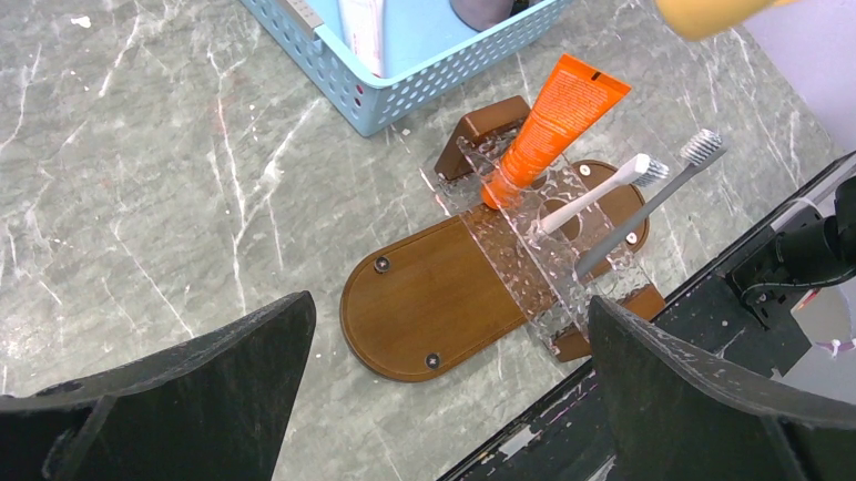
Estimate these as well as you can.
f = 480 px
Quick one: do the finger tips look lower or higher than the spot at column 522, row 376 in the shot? In the shot, the finger tips appear higher than the spot at column 522, row 376.
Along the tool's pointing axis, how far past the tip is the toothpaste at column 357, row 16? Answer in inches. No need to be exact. Around 14 inches forward.
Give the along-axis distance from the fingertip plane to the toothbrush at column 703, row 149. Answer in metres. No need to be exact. 0.12 metres.
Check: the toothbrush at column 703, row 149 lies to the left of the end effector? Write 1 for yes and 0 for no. 0
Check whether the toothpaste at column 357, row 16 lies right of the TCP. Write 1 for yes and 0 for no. 0
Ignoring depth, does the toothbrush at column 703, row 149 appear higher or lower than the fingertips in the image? The toothbrush at column 703, row 149 is higher in the image.
